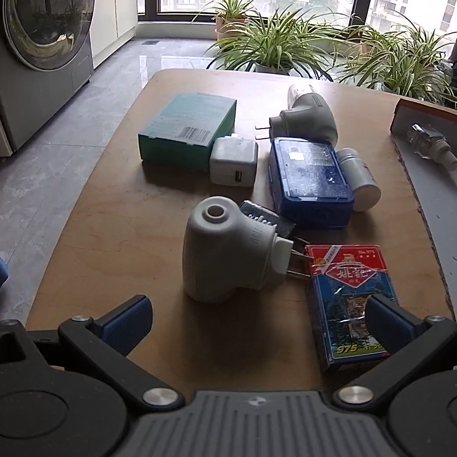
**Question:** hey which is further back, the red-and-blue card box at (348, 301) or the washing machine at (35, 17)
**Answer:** The washing machine.

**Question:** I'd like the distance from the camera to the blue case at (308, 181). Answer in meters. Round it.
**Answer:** 0.25 m.

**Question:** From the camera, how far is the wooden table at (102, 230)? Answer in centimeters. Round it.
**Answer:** 24 cm.

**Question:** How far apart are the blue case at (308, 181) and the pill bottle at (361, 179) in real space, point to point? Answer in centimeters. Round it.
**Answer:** 5 cm.

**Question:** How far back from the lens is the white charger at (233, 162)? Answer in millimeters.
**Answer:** 266 mm.

